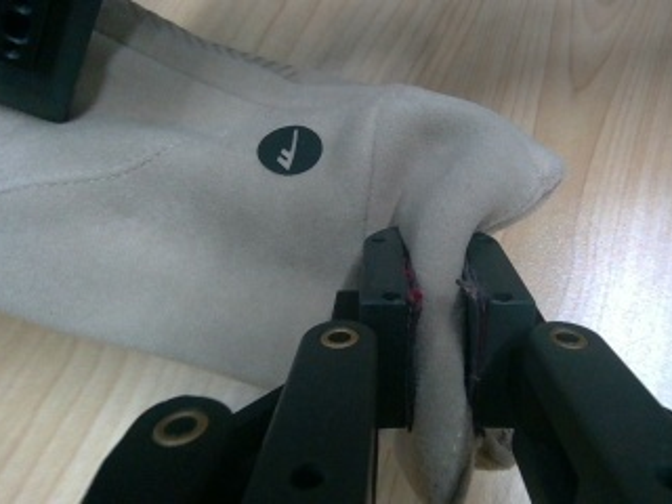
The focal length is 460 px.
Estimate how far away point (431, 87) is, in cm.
17.1
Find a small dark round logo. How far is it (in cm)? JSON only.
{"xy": [290, 148], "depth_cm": 13.8}
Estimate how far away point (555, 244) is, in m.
0.14
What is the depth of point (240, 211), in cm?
12.7
